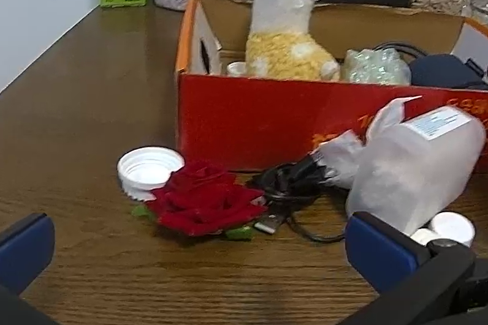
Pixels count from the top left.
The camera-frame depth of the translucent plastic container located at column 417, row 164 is 22.0 cm.
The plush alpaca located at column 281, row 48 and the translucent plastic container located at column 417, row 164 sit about 19.3 cm from each other.
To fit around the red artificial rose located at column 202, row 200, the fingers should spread 4.8 cm.
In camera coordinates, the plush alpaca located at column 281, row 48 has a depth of 39.0 cm.
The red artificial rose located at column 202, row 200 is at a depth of 24.0 cm.
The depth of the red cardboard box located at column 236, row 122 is 29.1 cm.
